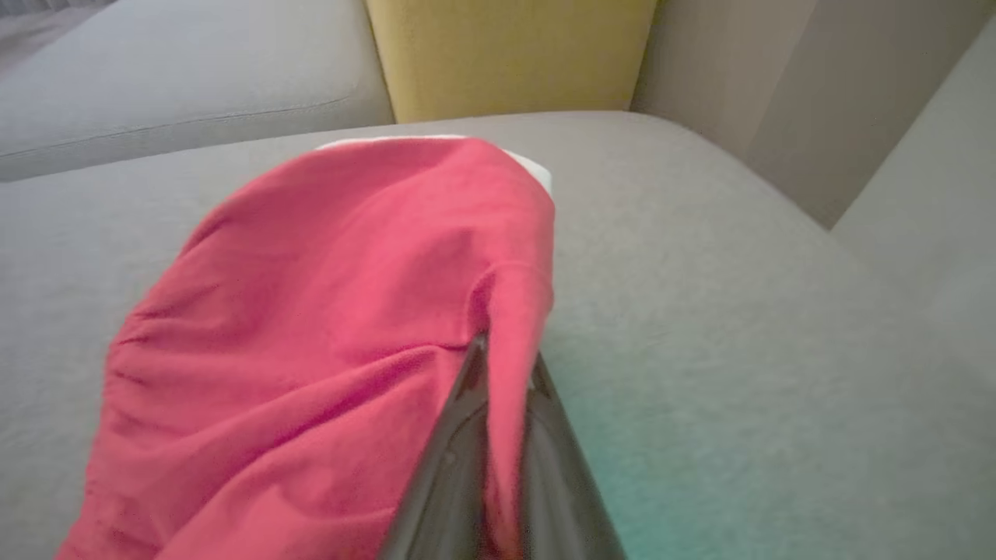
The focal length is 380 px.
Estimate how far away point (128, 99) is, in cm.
41.4
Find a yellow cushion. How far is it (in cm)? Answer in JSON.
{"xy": [506, 55], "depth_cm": 40.7}
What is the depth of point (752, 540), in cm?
13.4
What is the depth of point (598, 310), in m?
0.195
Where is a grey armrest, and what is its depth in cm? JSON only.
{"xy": [918, 201], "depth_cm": 44.2}
